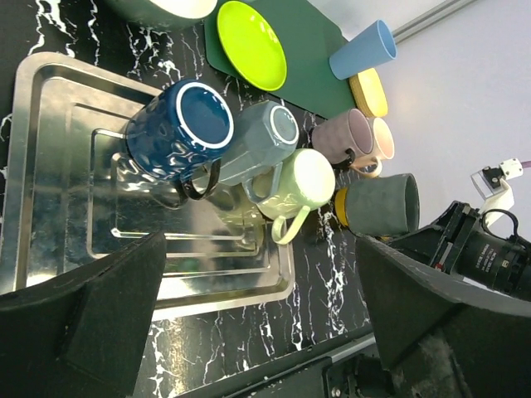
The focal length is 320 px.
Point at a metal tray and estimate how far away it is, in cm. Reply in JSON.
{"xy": [80, 199], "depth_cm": 30.2}
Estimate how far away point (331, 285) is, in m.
0.563
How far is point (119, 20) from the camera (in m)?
0.375
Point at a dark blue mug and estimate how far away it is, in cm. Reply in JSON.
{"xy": [181, 132], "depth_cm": 30.0}
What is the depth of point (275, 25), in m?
0.615
